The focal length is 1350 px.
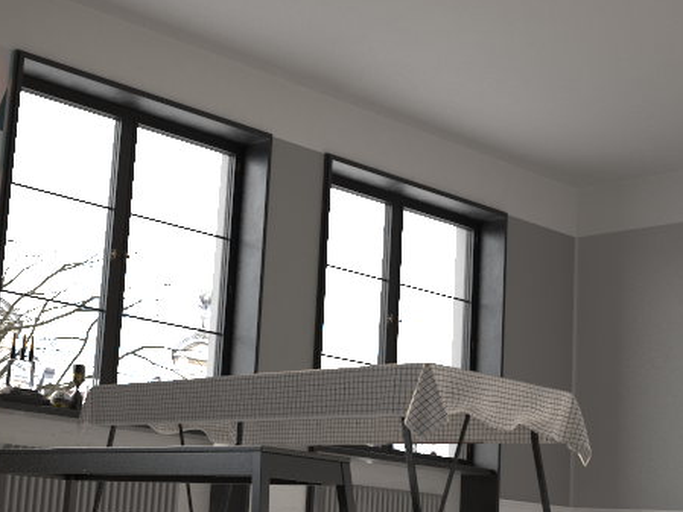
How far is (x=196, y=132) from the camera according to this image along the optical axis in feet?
26.4

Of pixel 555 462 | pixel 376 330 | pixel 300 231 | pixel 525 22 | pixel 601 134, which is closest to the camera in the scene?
pixel 525 22

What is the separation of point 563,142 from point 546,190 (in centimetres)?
91

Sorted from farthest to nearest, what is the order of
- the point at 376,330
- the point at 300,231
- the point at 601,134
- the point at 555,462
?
the point at 376,330 > the point at 555,462 > the point at 601,134 > the point at 300,231

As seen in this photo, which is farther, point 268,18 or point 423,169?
point 423,169

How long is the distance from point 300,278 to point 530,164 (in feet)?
7.99

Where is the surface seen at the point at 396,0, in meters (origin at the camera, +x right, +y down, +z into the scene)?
(0.28, -1.33, 7.11)

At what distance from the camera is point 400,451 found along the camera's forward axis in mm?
9030

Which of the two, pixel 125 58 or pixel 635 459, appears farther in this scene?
pixel 635 459

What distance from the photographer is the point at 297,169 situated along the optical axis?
836 cm

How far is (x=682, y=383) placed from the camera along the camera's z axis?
9.58m

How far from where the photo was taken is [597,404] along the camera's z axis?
1002 centimetres

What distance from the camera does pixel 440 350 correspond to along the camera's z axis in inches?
2257

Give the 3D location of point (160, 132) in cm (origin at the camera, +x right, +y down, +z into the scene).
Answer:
(-107, -73, 788)

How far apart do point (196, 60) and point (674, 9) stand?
8.67ft

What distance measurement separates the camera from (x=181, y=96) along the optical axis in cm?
774

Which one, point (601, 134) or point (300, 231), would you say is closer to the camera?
point (300, 231)

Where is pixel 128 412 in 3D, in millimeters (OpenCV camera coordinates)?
(-872, 643, 5452)

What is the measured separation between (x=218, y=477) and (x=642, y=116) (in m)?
4.98

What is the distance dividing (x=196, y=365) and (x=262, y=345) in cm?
4007

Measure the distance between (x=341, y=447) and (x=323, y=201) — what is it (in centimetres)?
158

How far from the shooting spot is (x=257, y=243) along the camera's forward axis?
8.05 metres

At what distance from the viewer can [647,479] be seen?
379 inches
